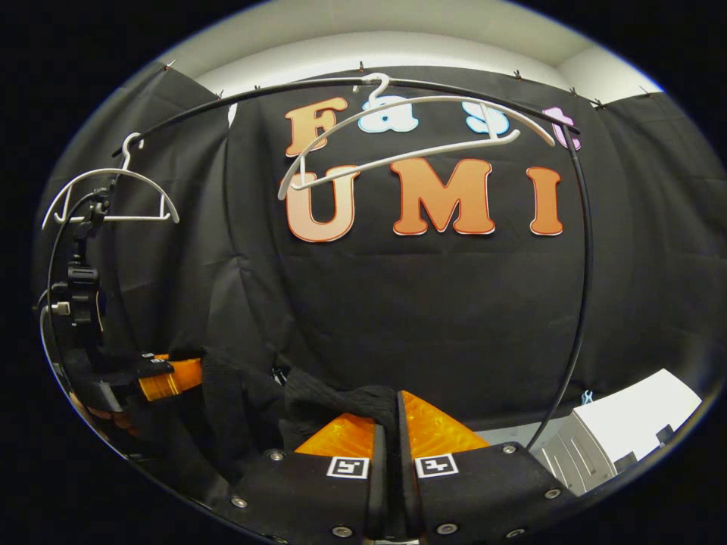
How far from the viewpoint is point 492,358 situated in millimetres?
849

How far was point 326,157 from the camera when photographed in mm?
873

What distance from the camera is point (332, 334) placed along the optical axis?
93.3 centimetres

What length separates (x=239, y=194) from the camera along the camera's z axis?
36.58 inches

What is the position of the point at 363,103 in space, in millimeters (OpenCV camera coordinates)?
(-22, -833, 803)

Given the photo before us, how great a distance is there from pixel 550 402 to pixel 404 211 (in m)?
1.367

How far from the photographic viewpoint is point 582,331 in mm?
322

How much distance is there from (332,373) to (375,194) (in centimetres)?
84.8

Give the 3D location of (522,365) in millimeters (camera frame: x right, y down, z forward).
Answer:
(698, 473, 828)

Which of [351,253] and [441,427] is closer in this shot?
[441,427]

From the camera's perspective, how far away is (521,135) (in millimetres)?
687

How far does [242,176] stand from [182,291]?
2.089 feet

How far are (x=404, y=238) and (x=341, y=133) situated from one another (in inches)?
22.40

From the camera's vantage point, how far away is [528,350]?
811 millimetres

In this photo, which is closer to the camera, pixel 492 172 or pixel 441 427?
pixel 441 427

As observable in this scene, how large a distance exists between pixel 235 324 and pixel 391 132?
43.91 inches

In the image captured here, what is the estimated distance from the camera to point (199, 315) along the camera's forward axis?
0.872 m

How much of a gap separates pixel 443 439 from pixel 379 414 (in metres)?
0.038

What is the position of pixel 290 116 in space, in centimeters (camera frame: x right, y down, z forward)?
(-35.0, -80.3, 84.2)

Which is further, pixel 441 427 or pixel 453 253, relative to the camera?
pixel 453 253

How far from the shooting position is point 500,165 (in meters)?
0.731
